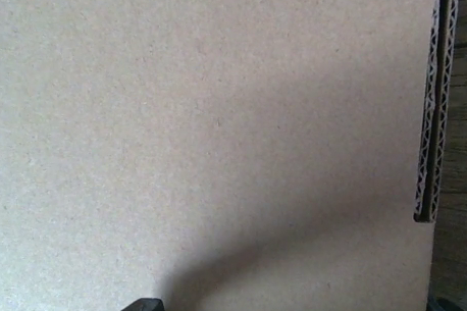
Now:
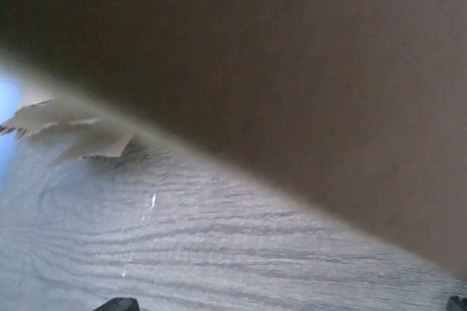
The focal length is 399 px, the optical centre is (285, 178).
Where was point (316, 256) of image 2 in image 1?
hidden
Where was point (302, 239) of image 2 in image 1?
hidden
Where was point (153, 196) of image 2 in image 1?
hidden
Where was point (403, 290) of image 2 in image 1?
out of view
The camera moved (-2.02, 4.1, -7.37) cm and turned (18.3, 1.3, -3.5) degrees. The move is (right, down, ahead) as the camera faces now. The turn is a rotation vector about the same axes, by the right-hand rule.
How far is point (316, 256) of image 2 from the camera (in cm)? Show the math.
Same point in image 1: hidden, so can't triangulate
Estimated depth ~ 20.0 cm
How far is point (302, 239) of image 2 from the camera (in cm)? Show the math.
Same point in image 1: hidden, so can't triangulate
Estimated depth ~ 21.0 cm
